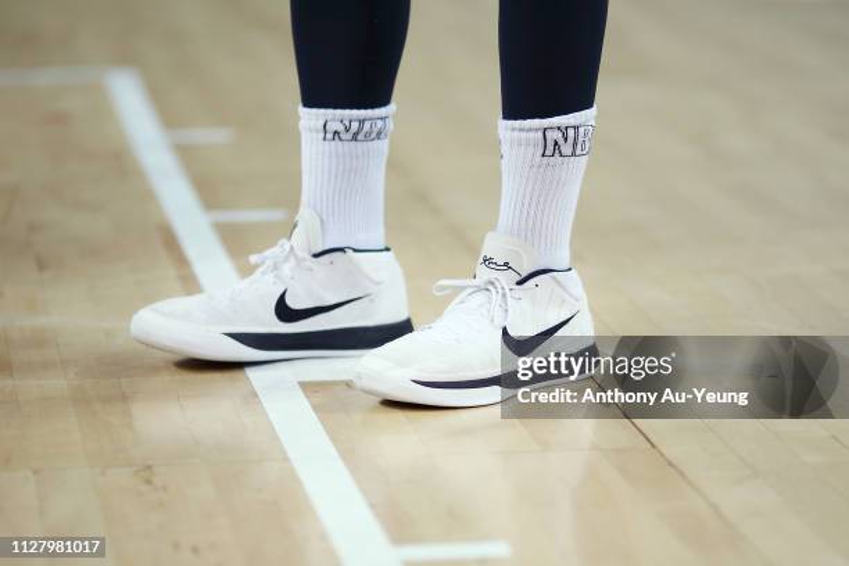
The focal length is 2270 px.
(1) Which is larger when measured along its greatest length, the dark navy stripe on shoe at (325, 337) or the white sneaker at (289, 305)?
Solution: the white sneaker
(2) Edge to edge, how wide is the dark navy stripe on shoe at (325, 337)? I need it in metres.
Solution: 0.02 m
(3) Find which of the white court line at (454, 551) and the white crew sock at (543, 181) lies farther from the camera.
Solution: the white crew sock
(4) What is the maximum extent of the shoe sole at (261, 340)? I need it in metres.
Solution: 0.30 m
